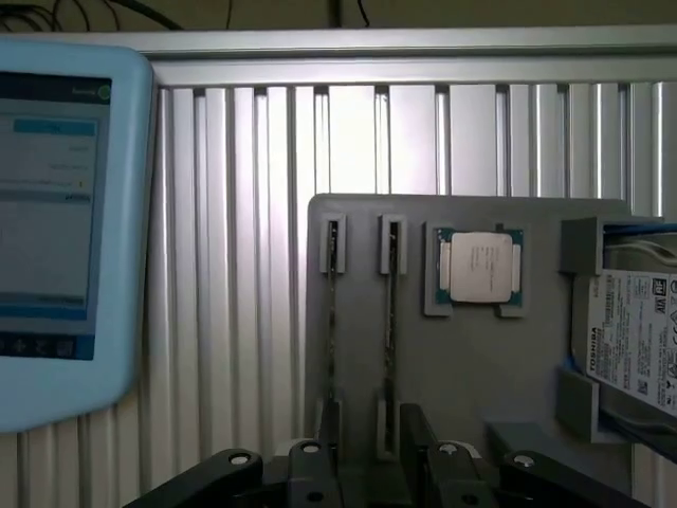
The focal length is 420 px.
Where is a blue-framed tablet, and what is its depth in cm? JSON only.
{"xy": [76, 103], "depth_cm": 24.1}
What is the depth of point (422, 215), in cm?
26.6
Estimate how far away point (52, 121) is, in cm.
24.1
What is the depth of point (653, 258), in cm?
19.6
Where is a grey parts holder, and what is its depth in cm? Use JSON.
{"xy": [476, 367], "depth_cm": 26.7}
